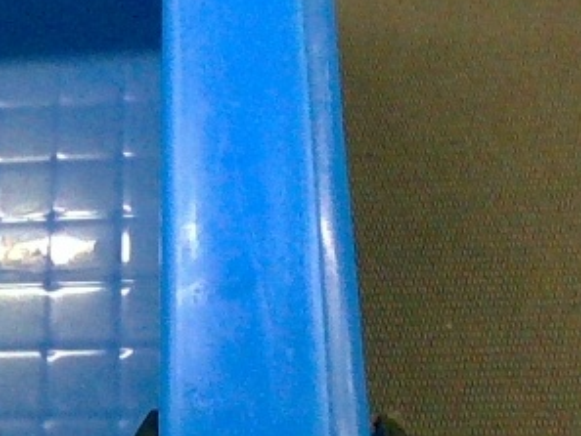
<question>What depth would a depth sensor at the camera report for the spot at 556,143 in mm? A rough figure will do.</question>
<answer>281 mm</answer>
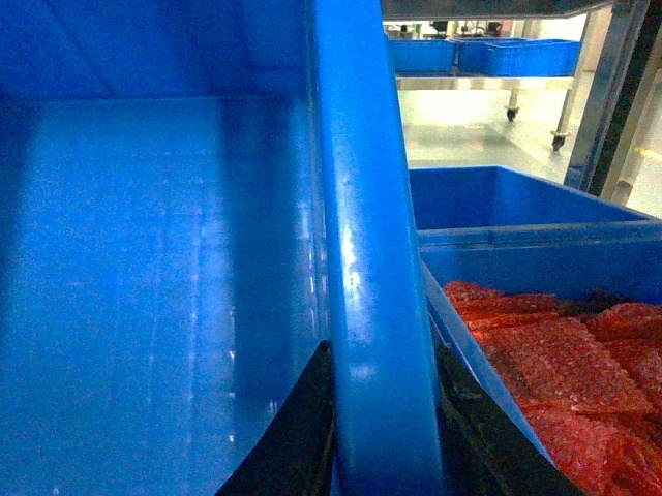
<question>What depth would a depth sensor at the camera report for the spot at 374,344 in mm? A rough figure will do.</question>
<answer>71 mm</answer>
